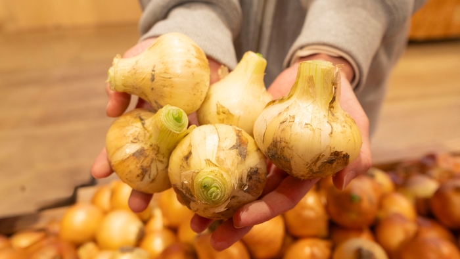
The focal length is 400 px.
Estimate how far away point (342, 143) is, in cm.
29.4
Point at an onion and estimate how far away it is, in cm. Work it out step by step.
Pixel: (309, 125)
Edges: (302, 177), (318, 60)
Size in the image = √((318 − 302)² + (177 − 60)²) = 118 px
Physical size ≈ 9.0 cm
Depth = focal length × physical size ÷ size in the image = 400 × 9.0 ÷ 118 = 30.5 cm
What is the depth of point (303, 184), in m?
0.341
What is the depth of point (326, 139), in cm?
29.1
